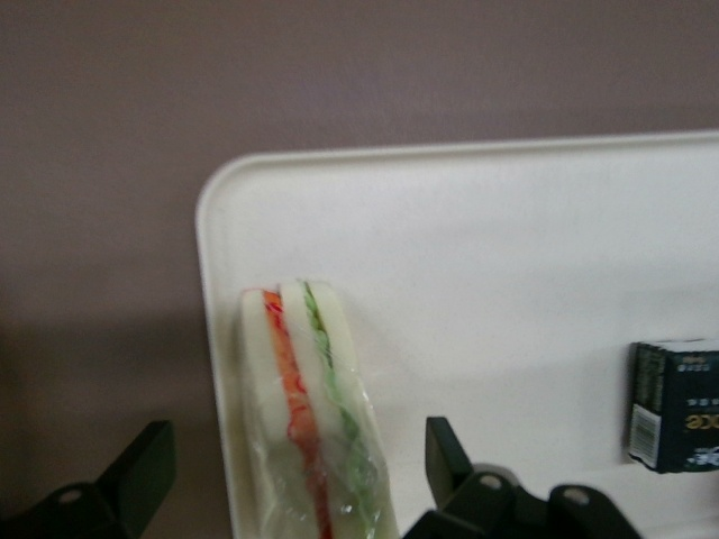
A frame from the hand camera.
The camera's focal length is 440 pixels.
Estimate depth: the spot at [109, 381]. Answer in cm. I'd say 23.3 centimeters.
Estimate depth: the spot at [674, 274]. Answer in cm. I'd say 26.9 centimeters.
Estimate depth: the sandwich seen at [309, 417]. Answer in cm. I'd say 18.1 centimeters.
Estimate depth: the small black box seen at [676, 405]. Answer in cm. I'd say 24.0 centimeters.
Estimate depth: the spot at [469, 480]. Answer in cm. I'd say 11.0 centimeters.
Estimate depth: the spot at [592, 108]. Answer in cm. I'd say 25.4 centimeters.
